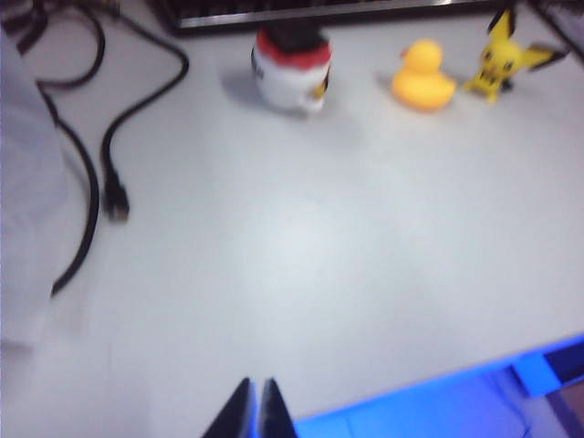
What is the true 3D distance from the spot at pixel column 350, row 420 to the spot at pixel column 394, row 284?
A. 3.8 cm
B. 15.6 cm
C. 7.7 cm
C
The spot at pixel column 225, row 27 to the spot at pixel column 276, row 131, how far?
A. 7.0 cm
B. 12.0 cm
C. 20.7 cm
D. 35.7 cm
B
Guess how far the spot at pixel column 498, row 124 is from the lens.
A. 20.8 cm
B. 34.6 cm
B
Compute the depth of the spot at pixel column 225, row 27 in camera coordinates.
A. 3.2 cm
B. 7.1 cm
C. 34.3 cm
D. 15.6 cm
C
How long would a straight line from the spot at pixel column 498, row 124 to the spot at pixel column 568, row 148 be?
A. 12.0 cm
B. 6.1 cm
C. 8.5 cm
B
Depth estimate for the spot at pixel column 350, row 420, please.
A. 34.3 cm
B. 18.2 cm
C. 64.5 cm
D. 121.5 cm
B
Compare the depth of the spot at pixel column 394, row 284 and the spot at pixel column 276, row 131. Which is farther?
A. the spot at pixel column 394, row 284
B. the spot at pixel column 276, row 131
B
Depth to the spot at pixel column 252, row 94, please.
A. 21.1 cm
B. 30.8 cm
B
